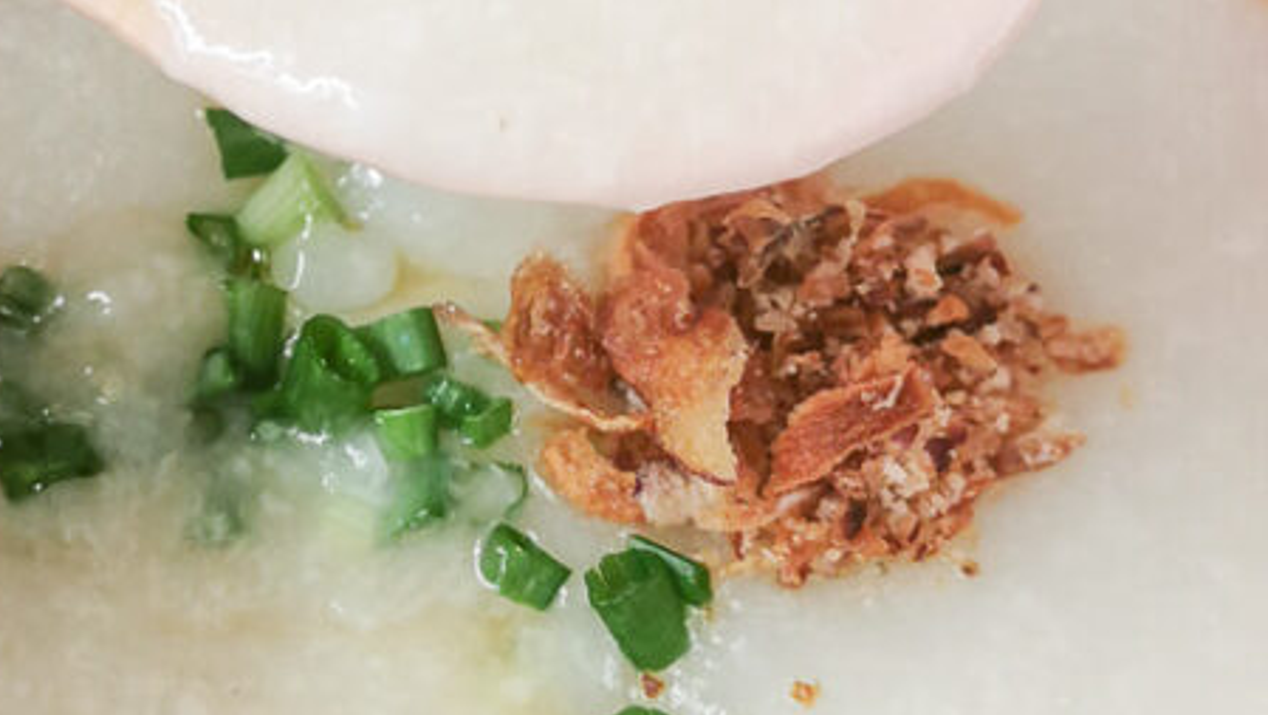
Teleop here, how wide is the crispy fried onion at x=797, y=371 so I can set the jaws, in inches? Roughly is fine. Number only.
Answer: 1
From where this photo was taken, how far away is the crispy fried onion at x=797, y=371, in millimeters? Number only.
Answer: 254
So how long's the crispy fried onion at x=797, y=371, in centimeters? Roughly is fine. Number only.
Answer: 4
